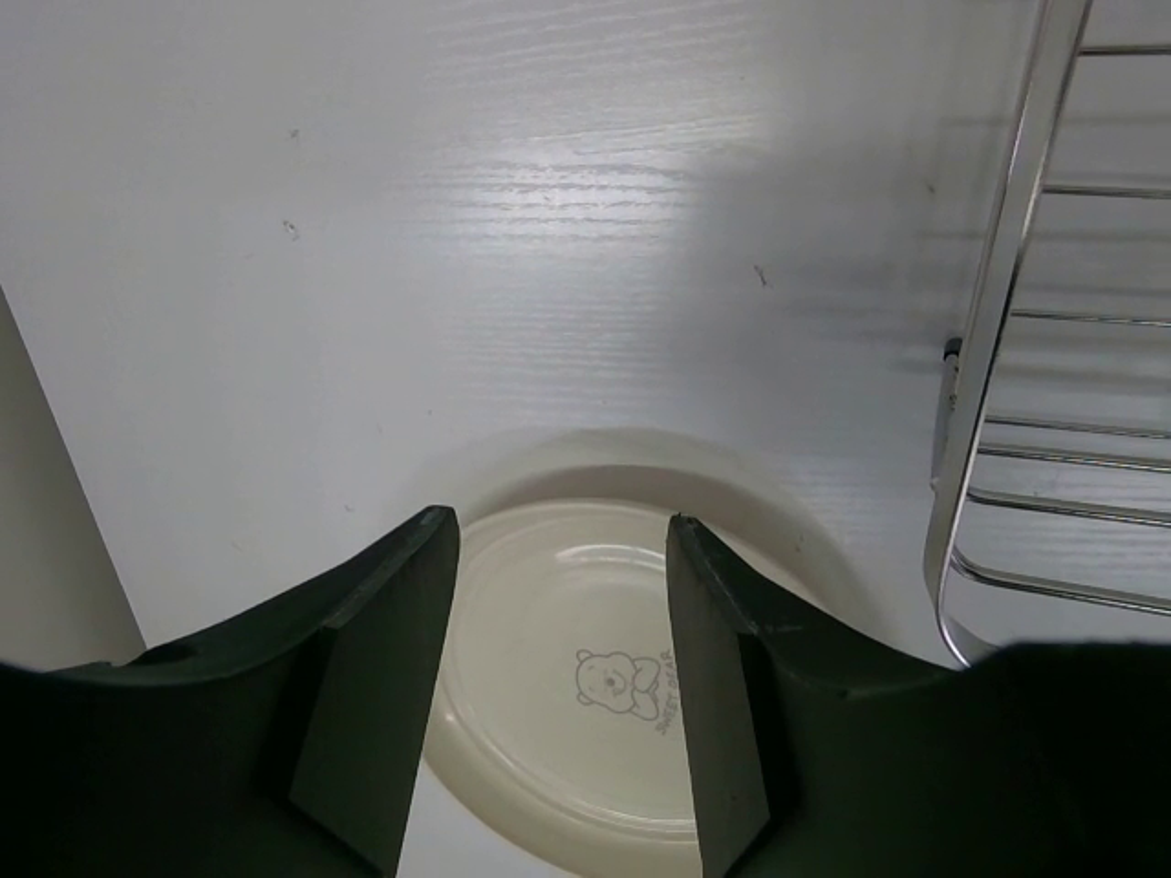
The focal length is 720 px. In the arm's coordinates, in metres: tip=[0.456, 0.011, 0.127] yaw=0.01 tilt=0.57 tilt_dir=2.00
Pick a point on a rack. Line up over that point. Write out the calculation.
Rack: pixel (1054, 53)
Spot straight below the gripper: (652, 383)
Gap right in the image ≈ 0.102 m
Gap up in the image ≈ 0.098 m
Image right, in the arm's axes = (cos(yaw), sin(yaw)) = (cos(0.01), sin(0.01)) = (1.000, 0.010)
Image up, in the arm's axes = (-sin(yaw), cos(yaw)) = (-0.010, 1.000)
Move = gap right × image right + gap up × image up = 0.102 × (1.000, 0.010) + 0.098 × (-0.010, 1.000) = (0.101, 0.099) m
Target = tip + move = (0.456, 0.011) + (0.101, 0.099) = (0.557, 0.110) m
Length of the move = √(0.101² + 0.099²) = 0.141 m
Lined up to begin with (within 0.02 m)? 0.141 ≥ 0.02, so no
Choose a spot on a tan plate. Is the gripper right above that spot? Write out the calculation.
Tan plate: pixel (555, 736)
Spot straight below the gripper: (652, 383)
Gap right in the image ≈ -0.041 m
Gap up in the image ≈ -0.175 m
Image right, in the arm's axes = (cos(yaw), sin(yaw)) = (cos(0.01), sin(0.01)) = (1.000, 0.010)
Image up, in the arm's axes = (-sin(yaw), cos(yaw)) = (-0.010, 1.000)
Move = gap right × image right + gap up × image up = -0.041 × (1.000, 0.010) + (-0.175) × (-0.010, 1.000) = (-0.039, -0.175) m
Target = tip + move = (0.456, 0.011) + (-0.039, -0.175) = (0.417, -0.164) m
Length of the move = √((-0.039)² + (-0.175)²) = 0.179 m
Lined up (within 0.02 m)? 0.179 ≥ 0.02, so no
